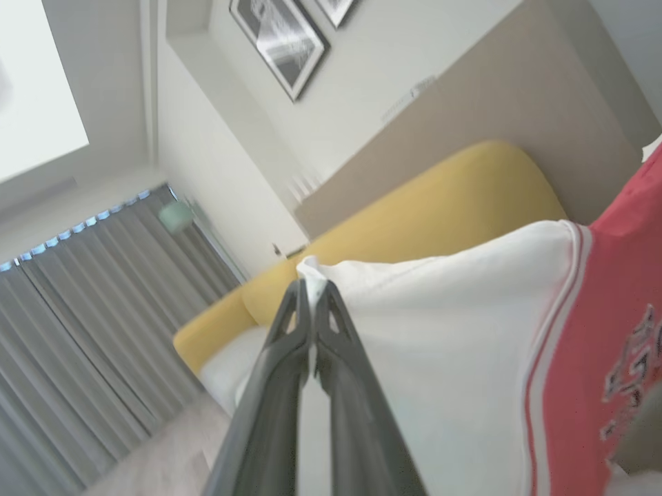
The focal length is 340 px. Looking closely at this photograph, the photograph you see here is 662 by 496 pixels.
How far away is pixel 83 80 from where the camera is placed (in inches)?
81.91

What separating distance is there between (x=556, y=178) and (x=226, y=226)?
2.54m

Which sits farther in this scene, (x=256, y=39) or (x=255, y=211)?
(x=255, y=211)

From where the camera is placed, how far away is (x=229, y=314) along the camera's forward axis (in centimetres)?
267.9

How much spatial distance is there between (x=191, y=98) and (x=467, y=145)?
1782mm

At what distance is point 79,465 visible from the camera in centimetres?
264.8

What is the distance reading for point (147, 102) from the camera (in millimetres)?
2566

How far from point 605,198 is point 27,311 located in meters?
3.95

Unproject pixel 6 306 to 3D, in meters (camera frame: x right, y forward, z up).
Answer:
(-2.868, 2.694, -0.510)

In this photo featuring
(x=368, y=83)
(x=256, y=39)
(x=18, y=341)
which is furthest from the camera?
(x=18, y=341)

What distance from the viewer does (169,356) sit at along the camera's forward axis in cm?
317.9

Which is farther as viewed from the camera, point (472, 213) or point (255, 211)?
point (255, 211)

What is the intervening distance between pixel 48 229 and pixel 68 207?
0.27 metres

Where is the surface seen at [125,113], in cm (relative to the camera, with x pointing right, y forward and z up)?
(-164.1, 259.8, 108.0)

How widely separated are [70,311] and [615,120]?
12.525 ft

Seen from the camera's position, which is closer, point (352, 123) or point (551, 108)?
point (551, 108)

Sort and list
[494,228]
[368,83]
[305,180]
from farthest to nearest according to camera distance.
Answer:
[305,180] → [368,83] → [494,228]

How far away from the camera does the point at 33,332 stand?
107.85 inches

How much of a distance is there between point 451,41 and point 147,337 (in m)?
3.35

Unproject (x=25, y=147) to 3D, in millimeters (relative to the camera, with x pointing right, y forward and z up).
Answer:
(-2183, 2233, 730)

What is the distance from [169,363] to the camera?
3.17 m

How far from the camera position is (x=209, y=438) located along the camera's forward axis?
6.718 ft

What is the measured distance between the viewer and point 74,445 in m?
2.67
